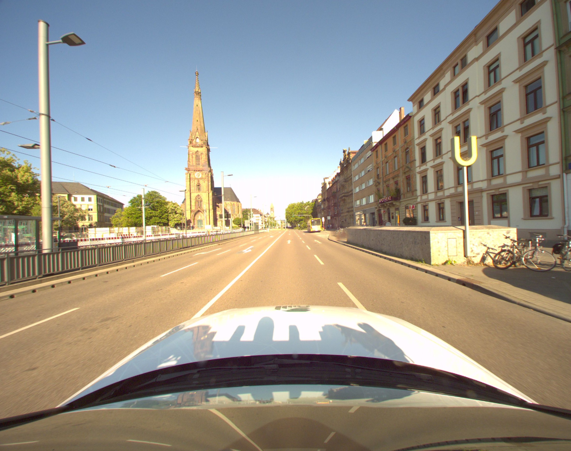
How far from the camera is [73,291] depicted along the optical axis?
248 inches

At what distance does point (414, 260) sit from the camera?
8.56 meters

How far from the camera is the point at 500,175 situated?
16.2 metres

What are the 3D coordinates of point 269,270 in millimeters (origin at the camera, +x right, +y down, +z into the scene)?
(-727, 1646, 7713)

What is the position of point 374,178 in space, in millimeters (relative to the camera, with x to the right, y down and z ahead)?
(15872, -8527, 40074)

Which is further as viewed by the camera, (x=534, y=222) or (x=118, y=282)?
(x=534, y=222)

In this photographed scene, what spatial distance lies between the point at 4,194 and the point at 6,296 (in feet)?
221

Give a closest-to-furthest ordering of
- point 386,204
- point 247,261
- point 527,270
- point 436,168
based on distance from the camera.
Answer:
point 527,270
point 247,261
point 436,168
point 386,204

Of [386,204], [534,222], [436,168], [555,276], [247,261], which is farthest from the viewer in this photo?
[386,204]

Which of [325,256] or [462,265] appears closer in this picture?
[462,265]

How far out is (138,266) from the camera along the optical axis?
10.7 metres

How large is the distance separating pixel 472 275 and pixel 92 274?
13038 mm

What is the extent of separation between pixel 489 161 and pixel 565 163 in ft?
16.3

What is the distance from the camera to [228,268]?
8.42m

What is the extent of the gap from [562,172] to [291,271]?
17.4 meters

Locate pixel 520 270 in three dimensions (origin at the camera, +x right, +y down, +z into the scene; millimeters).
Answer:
(7121, 1407, 6578)

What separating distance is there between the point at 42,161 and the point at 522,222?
85.6 feet

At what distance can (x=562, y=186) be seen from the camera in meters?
12.6

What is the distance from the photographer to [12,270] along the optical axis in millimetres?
6377

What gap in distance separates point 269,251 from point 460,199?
61.7 ft

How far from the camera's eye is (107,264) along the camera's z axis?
32.4 feet

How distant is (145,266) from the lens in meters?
10.5

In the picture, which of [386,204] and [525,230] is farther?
[386,204]
